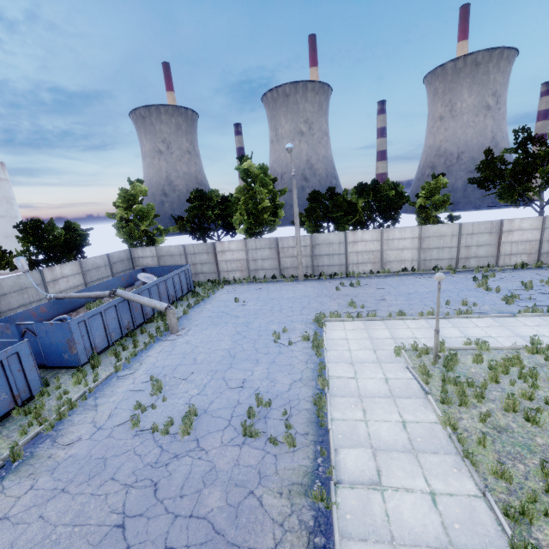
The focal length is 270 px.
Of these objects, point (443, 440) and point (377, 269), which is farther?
point (377, 269)

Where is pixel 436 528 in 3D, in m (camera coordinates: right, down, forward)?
(3.06, 4.82, 5.20)

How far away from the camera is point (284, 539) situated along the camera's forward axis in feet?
17.2

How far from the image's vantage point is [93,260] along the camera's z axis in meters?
21.9

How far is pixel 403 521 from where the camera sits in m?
5.37

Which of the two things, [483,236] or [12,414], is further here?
[483,236]

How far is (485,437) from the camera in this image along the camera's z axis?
21.8 feet

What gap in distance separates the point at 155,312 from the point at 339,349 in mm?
12155

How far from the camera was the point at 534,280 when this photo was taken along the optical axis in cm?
1802

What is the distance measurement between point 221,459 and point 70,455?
173 inches

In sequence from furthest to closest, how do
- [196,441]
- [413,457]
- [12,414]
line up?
[12,414], [196,441], [413,457]

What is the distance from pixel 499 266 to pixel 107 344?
2788cm

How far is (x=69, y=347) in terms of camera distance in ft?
39.2

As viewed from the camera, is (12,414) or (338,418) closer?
(338,418)

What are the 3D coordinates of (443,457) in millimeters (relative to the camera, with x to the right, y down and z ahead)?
(4042, 4391, 6582)

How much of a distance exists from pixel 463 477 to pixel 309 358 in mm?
6030

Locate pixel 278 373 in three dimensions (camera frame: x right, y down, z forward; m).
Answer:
(0.15, 3.81, 10.55)

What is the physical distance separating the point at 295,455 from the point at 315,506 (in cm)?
131

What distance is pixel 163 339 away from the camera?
1438 centimetres

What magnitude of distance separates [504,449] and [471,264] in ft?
63.3

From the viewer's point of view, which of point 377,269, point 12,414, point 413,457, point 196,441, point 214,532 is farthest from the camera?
point 377,269

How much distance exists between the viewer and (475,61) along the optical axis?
258 feet

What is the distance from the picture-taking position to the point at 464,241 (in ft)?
71.4
